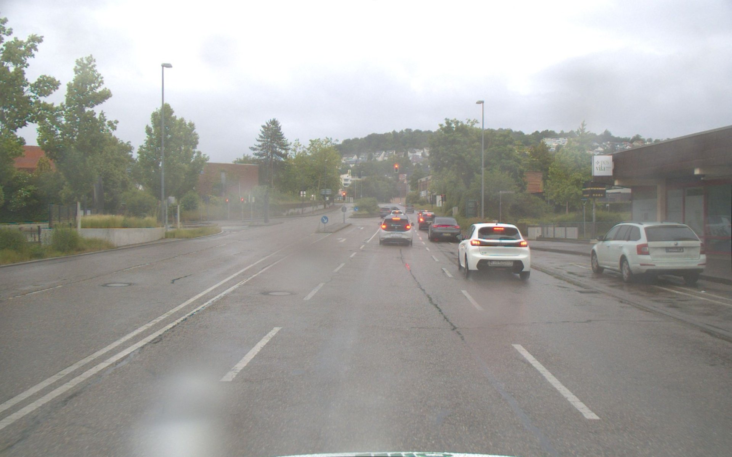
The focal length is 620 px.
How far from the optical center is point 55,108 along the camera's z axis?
23606mm

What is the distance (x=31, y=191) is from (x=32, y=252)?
5928 centimetres

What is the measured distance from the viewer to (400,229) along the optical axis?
32.1 m

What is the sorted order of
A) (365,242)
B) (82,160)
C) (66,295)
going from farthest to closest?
(365,242) → (82,160) → (66,295)

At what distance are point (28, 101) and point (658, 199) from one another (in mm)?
24225

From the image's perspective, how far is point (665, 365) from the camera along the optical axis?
6.79 meters

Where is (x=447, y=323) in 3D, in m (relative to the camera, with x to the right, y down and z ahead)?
(1.11, 1.40, 9.12)

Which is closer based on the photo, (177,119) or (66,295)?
(66,295)

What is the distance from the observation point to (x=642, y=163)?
78.7 ft

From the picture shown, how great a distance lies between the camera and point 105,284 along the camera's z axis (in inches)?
525

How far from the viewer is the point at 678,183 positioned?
25.3 m

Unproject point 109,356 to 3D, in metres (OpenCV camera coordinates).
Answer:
(-2.89, 1.38, 6.79)

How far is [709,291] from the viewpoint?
1285 cm

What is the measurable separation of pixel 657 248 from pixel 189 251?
16.6 m

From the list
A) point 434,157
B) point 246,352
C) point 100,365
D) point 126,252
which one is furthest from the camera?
point 434,157

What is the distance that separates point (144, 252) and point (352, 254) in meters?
7.81

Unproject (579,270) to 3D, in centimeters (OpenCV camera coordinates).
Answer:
(614, 128, 1821)

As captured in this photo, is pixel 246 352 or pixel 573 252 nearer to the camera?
pixel 246 352

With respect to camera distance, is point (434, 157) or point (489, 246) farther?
point (434, 157)

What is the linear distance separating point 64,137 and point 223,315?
18563mm

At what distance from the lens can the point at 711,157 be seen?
65.9 feet

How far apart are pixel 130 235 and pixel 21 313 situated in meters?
20.0

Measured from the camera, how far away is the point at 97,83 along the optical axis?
24.8 metres
